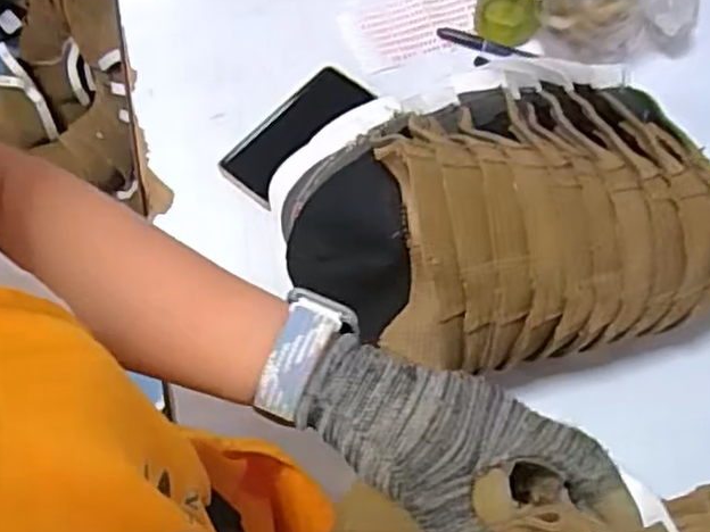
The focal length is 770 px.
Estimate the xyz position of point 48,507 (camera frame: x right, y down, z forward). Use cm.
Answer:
(-9.0, 7.2, 22.2)

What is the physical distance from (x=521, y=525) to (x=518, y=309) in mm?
221

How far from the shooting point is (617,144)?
1.893 feet

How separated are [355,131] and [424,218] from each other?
0.465 ft

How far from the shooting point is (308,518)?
456mm

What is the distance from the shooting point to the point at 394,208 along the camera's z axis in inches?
24.34

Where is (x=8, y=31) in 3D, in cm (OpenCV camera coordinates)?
(-86.2, -57.8, 196.3)

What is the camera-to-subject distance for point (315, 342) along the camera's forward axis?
37.3 centimetres

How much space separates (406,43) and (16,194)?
22.69 inches

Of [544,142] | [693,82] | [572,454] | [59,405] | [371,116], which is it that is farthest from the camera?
[693,82]

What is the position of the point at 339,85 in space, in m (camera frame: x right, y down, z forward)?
(-0.016, -0.183, 0.810)

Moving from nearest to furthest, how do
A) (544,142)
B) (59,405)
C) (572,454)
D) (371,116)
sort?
(59,405) < (572,454) < (544,142) < (371,116)

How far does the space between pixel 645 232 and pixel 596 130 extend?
0.089 m

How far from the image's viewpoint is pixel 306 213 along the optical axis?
651 mm

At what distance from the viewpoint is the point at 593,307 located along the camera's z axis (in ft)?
1.814

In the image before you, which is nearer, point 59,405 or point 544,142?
point 59,405

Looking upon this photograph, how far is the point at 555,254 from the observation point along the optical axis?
0.532m

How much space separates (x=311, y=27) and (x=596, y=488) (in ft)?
2.158

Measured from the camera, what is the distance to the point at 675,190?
557 millimetres

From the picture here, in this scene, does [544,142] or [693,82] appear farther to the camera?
[693,82]

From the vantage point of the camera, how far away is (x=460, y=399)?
1.188 ft

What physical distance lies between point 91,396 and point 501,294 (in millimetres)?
328

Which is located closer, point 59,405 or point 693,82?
point 59,405
